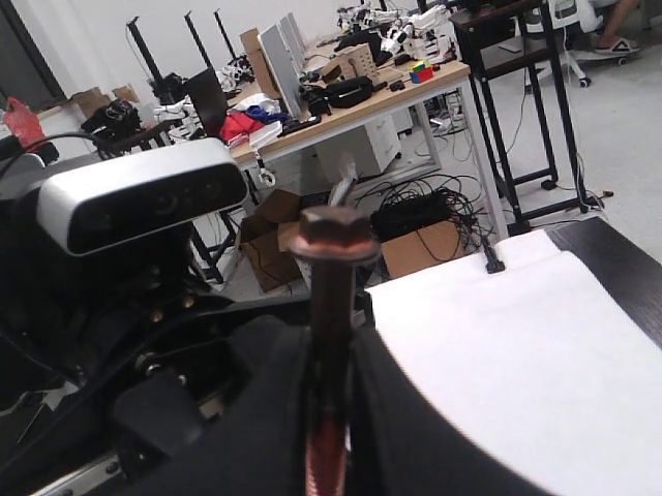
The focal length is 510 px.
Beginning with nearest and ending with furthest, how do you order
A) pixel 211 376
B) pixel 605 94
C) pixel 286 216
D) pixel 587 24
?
1. pixel 211 376
2. pixel 286 216
3. pixel 605 94
4. pixel 587 24

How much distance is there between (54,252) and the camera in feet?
0.621

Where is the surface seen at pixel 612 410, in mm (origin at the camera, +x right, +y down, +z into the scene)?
(228, 151, 417)

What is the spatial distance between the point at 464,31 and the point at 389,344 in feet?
5.093

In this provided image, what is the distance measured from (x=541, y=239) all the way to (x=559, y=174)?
192.4 cm

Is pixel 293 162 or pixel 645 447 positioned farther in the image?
pixel 293 162

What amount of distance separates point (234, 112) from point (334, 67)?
0.442m

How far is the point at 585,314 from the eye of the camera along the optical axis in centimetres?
51.5

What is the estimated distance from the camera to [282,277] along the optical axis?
236.8 cm

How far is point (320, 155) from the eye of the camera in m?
3.303

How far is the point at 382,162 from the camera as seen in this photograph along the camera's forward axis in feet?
10.640

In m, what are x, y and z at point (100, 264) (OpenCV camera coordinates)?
(-0.088, 0.015, 0.196)

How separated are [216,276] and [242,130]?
110.9 cm

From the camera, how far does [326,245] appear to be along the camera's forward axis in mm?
102

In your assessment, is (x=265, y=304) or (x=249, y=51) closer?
(x=265, y=304)

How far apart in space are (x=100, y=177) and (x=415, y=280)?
0.546 meters

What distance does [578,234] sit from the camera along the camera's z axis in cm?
64.6

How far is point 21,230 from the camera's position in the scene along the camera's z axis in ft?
0.639

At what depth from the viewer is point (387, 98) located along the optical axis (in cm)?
168.5

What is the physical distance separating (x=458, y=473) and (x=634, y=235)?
2.049 metres

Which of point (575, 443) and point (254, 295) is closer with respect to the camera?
point (575, 443)

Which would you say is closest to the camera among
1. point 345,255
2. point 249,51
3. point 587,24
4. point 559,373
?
point 345,255

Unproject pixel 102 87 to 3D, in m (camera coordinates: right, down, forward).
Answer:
(-2.123, -1.280, 4.750)
